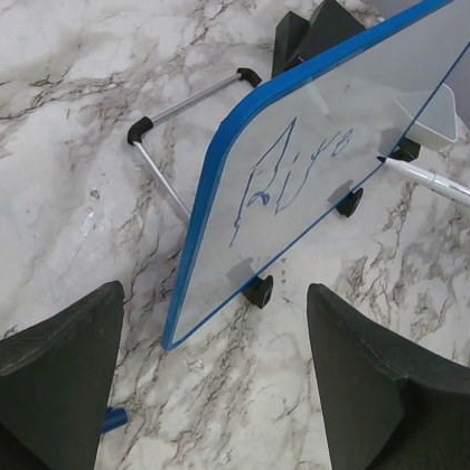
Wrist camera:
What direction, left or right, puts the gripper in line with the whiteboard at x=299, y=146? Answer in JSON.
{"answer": "right"}
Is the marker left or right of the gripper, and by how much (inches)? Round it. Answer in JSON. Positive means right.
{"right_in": 5}
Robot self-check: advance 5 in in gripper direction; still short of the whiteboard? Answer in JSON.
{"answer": false}
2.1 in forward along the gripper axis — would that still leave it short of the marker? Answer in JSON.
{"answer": true}
